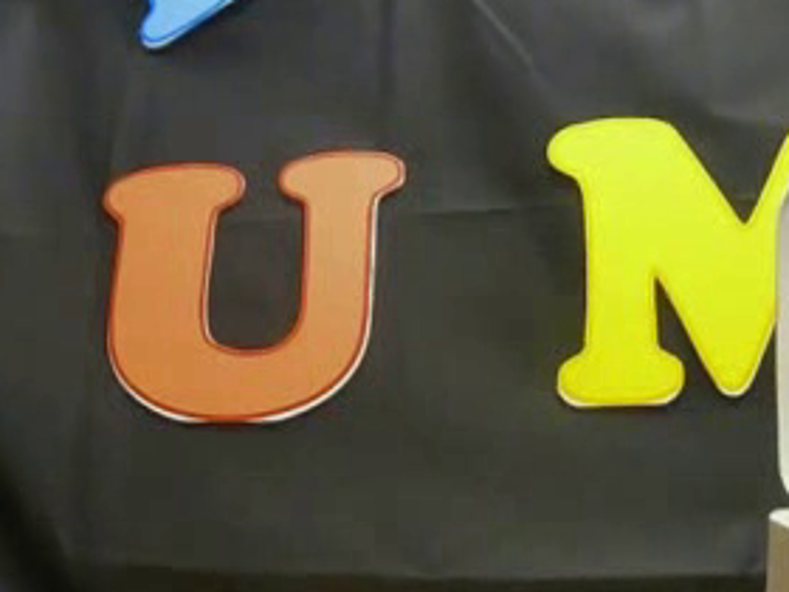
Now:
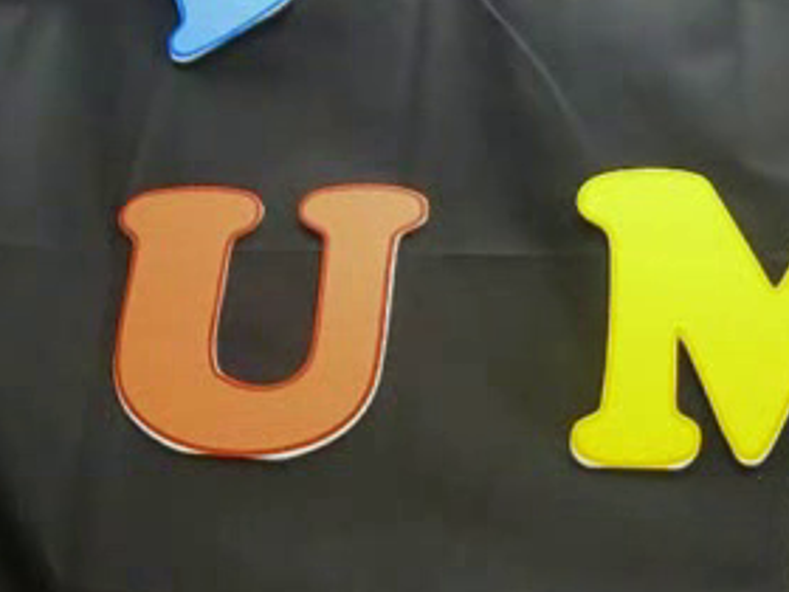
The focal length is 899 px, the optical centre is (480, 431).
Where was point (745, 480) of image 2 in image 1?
[730, 410]
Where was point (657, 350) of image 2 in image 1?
[636, 291]
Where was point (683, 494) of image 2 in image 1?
[671, 427]
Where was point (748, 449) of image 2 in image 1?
[730, 381]
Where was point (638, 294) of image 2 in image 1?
[613, 239]
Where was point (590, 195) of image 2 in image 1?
[559, 148]
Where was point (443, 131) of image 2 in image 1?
[414, 96]
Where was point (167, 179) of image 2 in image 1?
[147, 160]
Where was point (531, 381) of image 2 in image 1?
[516, 329]
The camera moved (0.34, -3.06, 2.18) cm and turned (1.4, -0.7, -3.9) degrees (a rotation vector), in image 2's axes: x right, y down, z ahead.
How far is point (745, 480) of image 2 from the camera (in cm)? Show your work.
Match in image 1: (730, 410)
Lens distortion: too large to triangulate
Depth ≈ 73.7 cm
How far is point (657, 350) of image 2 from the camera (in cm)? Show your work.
Match in image 1: (636, 291)
Lens distortion: too large to triangulate
Depth ≈ 75.3 cm
